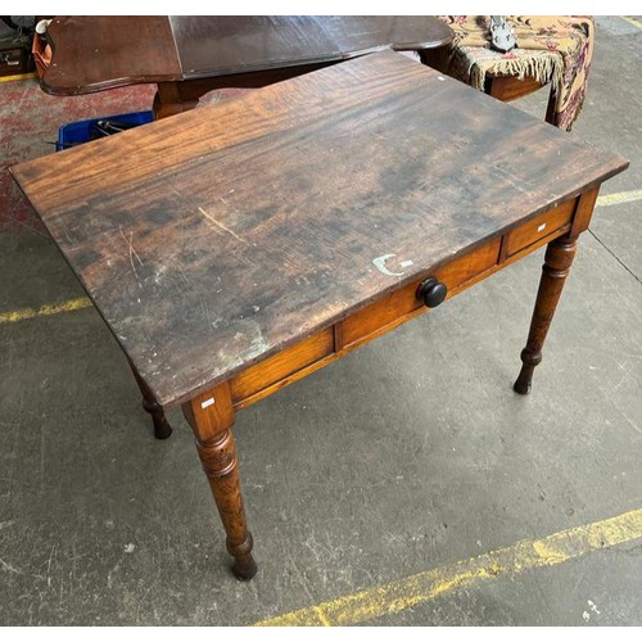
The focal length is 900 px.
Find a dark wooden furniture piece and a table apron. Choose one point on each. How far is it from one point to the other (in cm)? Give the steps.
Dark wooden furniture piece: at (304, 231), depth ≈ 201.1 cm
Table apron: at (401, 306), depth ≈ 201.5 cm
Offset across the image ≈ 27.1 cm
Depth offset = 201.5 − 201.1 = 0.4 cm
Distance = √(offset across the image² + depth offset²) = √(27.1² + 0.4²) = 27.1 cm
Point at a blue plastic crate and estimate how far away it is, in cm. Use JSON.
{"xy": [86, 127], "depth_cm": 346.6}
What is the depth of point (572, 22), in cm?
356.4
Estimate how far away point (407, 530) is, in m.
2.50
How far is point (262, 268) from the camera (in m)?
1.92
